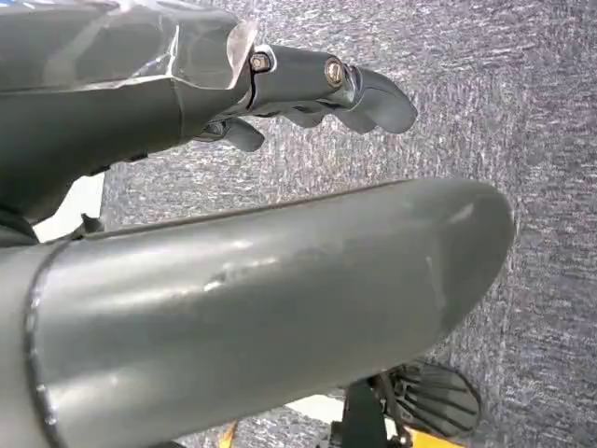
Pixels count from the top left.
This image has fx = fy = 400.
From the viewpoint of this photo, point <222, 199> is 86.6 cm away.
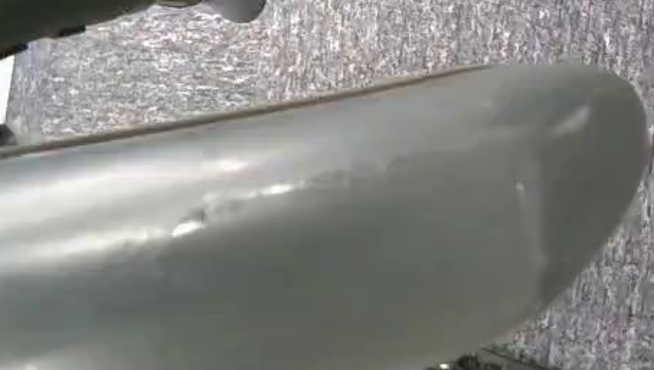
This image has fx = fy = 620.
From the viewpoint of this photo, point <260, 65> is 79.2 cm away.
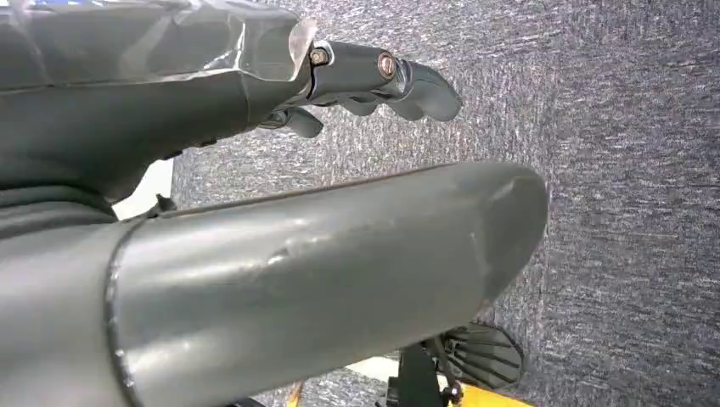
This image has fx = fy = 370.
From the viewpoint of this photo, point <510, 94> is 58.5 cm away.
